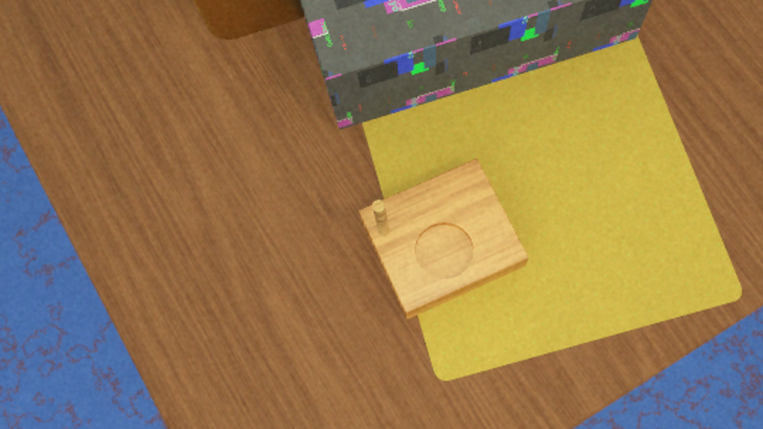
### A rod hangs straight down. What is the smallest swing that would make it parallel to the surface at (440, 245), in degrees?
90 deg.

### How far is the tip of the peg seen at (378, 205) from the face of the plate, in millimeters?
58 mm.

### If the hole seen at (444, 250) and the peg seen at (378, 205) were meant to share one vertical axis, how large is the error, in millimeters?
45 mm.

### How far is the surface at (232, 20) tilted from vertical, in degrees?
0 deg.

